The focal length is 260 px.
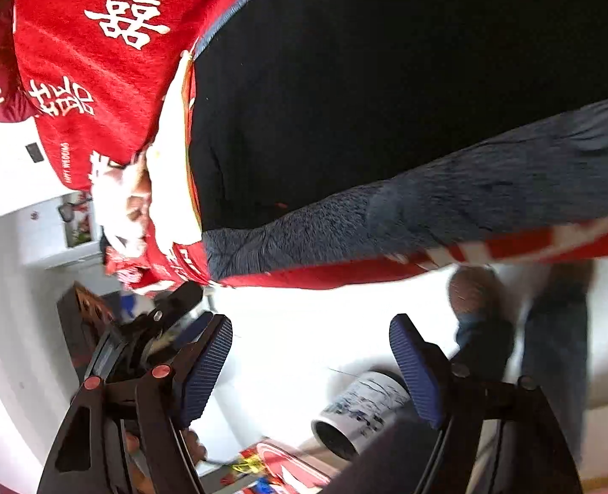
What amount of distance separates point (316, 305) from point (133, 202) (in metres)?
0.807

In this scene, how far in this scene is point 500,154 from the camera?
88 millimetres

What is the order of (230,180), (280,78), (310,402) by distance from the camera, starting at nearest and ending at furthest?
(280,78), (230,180), (310,402)

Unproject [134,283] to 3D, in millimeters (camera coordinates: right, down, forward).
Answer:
(-998, 209, 1296)

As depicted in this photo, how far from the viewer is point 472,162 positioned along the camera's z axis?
9.9 centimetres

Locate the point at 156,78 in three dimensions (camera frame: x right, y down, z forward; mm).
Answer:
(-353, -398, 450)

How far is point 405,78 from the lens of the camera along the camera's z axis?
107 mm

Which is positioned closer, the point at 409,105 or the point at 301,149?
the point at 409,105

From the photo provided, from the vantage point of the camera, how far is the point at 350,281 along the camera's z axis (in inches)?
9.85

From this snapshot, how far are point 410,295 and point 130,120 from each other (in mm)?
970

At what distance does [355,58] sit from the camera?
0.405ft

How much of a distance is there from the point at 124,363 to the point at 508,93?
26.4 cm

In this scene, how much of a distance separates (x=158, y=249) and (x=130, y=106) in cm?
52.8

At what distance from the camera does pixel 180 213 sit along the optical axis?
0.456 metres

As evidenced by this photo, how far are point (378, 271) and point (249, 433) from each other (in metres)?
2.928

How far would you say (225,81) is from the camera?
23.6 centimetres

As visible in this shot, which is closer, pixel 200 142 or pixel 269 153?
pixel 269 153

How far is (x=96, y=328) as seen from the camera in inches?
6.56

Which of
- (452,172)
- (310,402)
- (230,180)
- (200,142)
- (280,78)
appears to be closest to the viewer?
(452,172)

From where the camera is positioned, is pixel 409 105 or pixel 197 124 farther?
pixel 197 124

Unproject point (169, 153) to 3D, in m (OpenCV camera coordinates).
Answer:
(-0.289, -0.199, 0.481)

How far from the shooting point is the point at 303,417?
130.4 centimetres

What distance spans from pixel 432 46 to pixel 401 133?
53 millimetres
